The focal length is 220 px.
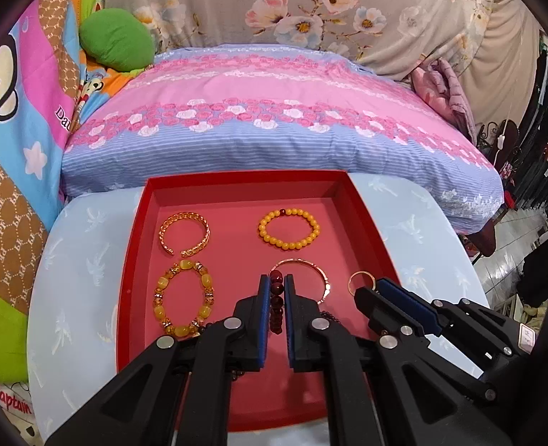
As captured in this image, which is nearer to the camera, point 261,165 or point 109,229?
point 109,229

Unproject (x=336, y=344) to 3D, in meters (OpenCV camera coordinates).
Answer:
(0.022, 0.042, 0.066)

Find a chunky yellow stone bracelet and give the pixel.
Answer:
[183,299]

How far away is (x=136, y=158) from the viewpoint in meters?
0.284

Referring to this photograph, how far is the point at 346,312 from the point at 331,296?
0.023 metres

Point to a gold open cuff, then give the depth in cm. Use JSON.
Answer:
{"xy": [185, 233], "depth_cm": 23.8}

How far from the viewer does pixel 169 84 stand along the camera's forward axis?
1.437ft

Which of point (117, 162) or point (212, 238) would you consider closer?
point (212, 238)

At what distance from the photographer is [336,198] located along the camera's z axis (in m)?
0.286

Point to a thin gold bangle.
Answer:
[312, 274]

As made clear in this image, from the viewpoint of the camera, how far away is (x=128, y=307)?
0.484 feet

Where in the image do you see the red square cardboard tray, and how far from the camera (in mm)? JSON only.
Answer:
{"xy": [133, 284], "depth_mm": 165}

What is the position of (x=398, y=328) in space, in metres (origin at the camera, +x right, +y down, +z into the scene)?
(0.067, 0.056, 0.095)

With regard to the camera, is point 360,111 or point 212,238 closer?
point 212,238

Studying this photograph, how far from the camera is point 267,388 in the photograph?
0.151 metres

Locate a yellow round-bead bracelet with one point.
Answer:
(289, 229)

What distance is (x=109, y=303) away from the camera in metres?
0.174

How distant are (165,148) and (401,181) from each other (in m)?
0.405

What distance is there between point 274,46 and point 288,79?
0.455 m

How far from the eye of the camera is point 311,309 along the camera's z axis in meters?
0.090

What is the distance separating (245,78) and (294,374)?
0.619m

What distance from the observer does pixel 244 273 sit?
0.715 feet
